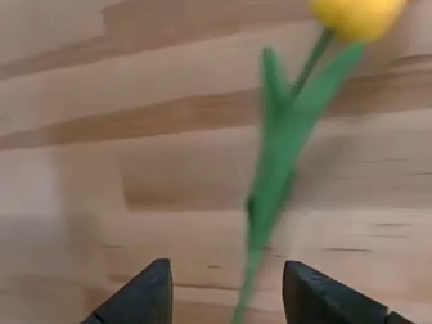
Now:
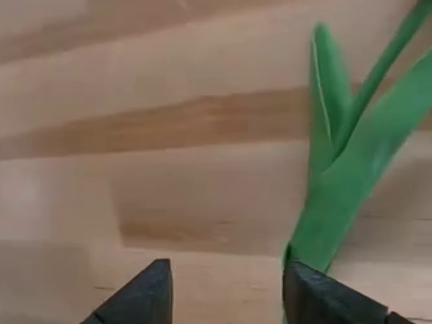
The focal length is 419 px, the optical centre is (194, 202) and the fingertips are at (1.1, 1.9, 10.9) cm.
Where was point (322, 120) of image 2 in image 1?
[268, 111]
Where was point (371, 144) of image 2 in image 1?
[300, 126]
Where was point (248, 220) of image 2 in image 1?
[220, 184]
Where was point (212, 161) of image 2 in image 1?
[193, 142]
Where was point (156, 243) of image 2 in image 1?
[154, 207]
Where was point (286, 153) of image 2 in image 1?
[244, 135]
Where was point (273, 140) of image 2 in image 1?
[235, 126]
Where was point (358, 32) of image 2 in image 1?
[292, 52]
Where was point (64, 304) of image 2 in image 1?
[78, 264]
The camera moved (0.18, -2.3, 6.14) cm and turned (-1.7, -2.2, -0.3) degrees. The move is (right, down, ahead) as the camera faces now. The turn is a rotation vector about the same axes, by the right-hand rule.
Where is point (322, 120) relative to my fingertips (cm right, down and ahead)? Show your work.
In image 1: (268, 111)
Lens distortion: small
Corrected for the turn = (268, 111) rotated by (1.7, 2.2, 0.3) degrees = (286, 98)
Parallax in x = 286 - 322 = -36 px
Pixels from centre = 286 - 194 = 92 px
Depth = (focal length * move right - pixels from centre * move ahead) / parallax = (419 * 0.18 - 92 * 6.14) / (-36) = (75.42 - 564.88) / (-36) = -489.46 / (-36) = 13.6 cm
Right of the camera = (x - centre x) * depth / focal length = (322 - 194) * 13.6 / 419 = 4.2 cm
Down from the camera = (y - centre y) * depth / focal length = (120 - 202) * 13.6 / 419 = -2.7 cm
Offset = (right, down, depth) - fingertips = (4.2, -2.7, 13.6) - (1.1, 1.9, 10.9) = (3.1, -4.6, 2.7) cm
Between the fingers? no
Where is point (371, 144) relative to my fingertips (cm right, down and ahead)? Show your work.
In image 1: (300, 126)
Lens distortion: small
Corrected for the turn = (300, 126) rotated by (1.7, 2.2, 0.3) degrees = (318, 113)
Parallax in x = 318 - 371 = -53 px
Pixels from centre = 318 - 194 = 124 px
Depth = (focal length * move right - pixels from centre * move ahead) / parallax = (419 * 0.18 - 124 * 6.14) / (-53) = (75.42 - 761.36) / (-53) = -685.94 / (-53) = 12.9 cm
Right of the camera = (x - centre x) * depth / focal length = (371 - 194) * 12.9 / 419 = 5.4 cm
Down from the camera = (y - centre y) * depth / focal length = (144 - 202) * 12.9 / 419 = -1.8 cm
Offset = (right, down, depth) - fingertips = (5.4, -1.8, 12.9) - (1.1, 1.9, 10.9) = (4.3, -3.7, 2.0) cm
Between the fingers? no
